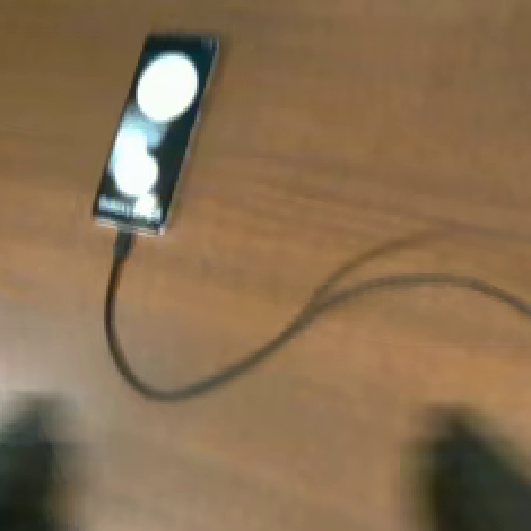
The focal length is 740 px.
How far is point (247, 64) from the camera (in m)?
0.589
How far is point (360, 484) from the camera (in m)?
0.457
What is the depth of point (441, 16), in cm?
53.8
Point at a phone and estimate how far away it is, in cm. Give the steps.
Location: (161, 102)
Edge pixels: (125, 229), (183, 34)
Span in the image = sqrt((183 - 125)**2 + (229 - 34)**2) = 203 px
Actual span ~ 16.9 cm
Depth = focal length * actual span / span in the image = 740 * 16.9 / 203 = 61.6 cm
